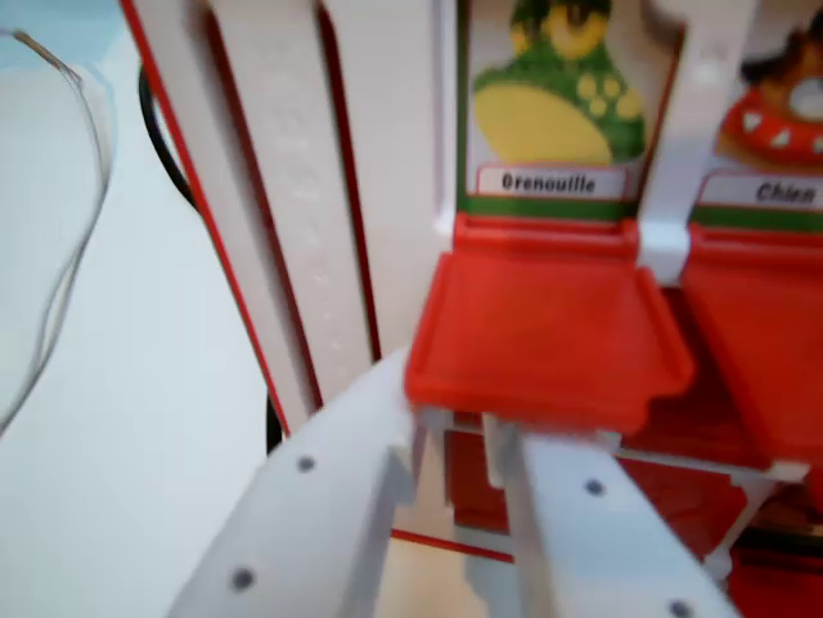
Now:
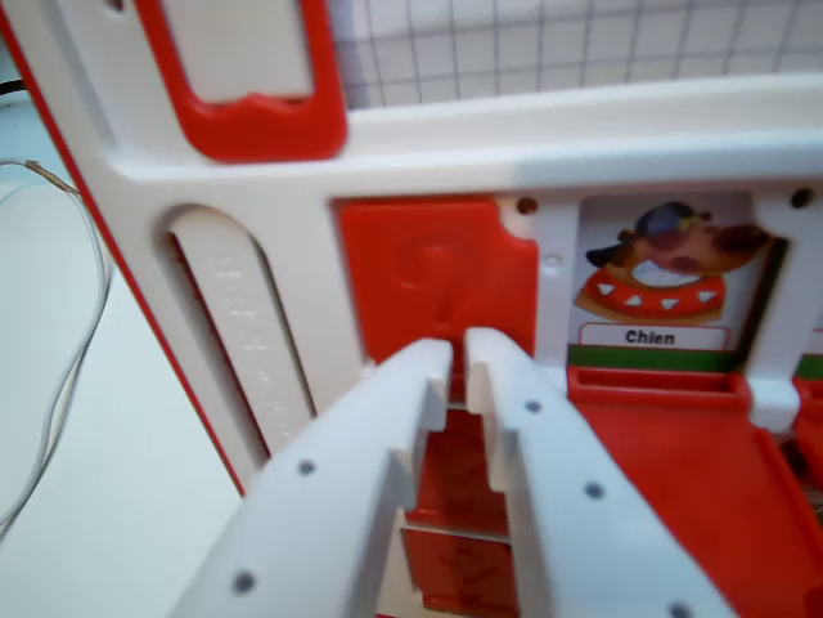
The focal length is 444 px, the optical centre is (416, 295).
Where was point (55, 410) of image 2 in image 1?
[53, 307]
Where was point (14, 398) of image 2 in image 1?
[8, 294]
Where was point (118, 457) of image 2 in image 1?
[123, 357]
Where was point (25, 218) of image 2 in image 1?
[16, 104]
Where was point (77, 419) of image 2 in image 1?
[78, 317]
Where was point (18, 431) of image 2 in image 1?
[13, 329]
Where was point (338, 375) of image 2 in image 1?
[401, 228]
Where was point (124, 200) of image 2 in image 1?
out of view
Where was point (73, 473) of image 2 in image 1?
[74, 372]
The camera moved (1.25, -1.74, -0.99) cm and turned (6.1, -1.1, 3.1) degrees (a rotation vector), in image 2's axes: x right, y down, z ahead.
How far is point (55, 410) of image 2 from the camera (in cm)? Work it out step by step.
Match in image 1: (53, 307)
Lens distortion: small
Corrected for the turn = (53, 307) rotated by (-6.1, 1.1, -3.1) degrees = (66, 373)
Parallax in y = 373 - 410 = -37 px
Pixels from centre = 373 - 295 = 78 px
Depth = (focal length * move down - pixels from centre * move ahead) / parallax = (444 * (-1.74) - 78 * (-0.99)) / (-37) = (-772.56 - (-77.22)) / (-37) = -695.34 / (-37) = 18.8 cm
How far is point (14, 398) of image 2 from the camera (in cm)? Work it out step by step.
Match in image 1: (8, 294)
Lens distortion: small
Corrected for the turn = (8, 294) rotated by (-6.1, 1.1, -3.1) degrees = (22, 363)
Parallax in y = 363 - 398 = -35 px
Pixels from centre = 363 - 295 = 68 px
Depth = (focal length * move down - pixels from centre * move ahead) / parallax = (444 * (-1.74) - 68 * (-0.99)) / (-35) = (-772.56 - (-67.32)) / (-35) = -705.24 / (-35) = 20.1 cm
